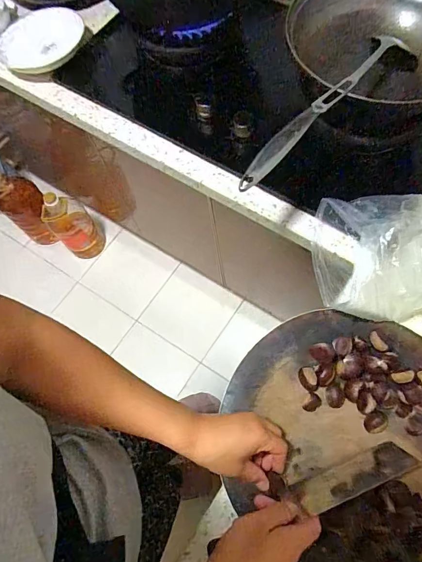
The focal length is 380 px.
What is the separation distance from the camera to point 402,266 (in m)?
0.502

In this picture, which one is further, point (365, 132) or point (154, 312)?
point (154, 312)

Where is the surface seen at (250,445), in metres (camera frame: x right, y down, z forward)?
(0.049, 0.200, 0.444)

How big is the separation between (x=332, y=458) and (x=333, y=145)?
0.528 meters

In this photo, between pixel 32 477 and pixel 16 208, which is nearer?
pixel 32 477

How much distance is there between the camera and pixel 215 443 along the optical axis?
433 millimetres

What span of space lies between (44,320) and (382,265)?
1.385ft

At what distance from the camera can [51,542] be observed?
270 millimetres

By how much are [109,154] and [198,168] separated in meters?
1.010

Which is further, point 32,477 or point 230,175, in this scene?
point 230,175

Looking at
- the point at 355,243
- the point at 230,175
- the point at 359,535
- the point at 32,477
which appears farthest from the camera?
the point at 230,175

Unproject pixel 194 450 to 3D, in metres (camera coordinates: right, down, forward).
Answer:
(-0.019, 0.195, 0.425)

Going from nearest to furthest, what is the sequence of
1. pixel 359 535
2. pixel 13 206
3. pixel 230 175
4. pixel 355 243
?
pixel 359 535
pixel 355 243
pixel 230 175
pixel 13 206

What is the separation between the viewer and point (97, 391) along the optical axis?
14.71 inches

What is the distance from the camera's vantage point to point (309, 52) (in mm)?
764

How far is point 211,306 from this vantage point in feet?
4.807

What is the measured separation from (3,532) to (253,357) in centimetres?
38.7

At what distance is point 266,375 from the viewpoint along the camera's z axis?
0.549m

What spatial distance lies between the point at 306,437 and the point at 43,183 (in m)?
1.670

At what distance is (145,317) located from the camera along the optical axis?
149.5 centimetres

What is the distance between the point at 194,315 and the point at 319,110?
1.024 metres

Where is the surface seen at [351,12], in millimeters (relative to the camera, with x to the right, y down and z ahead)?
(256, -483, 705)

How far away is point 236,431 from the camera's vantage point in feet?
1.456
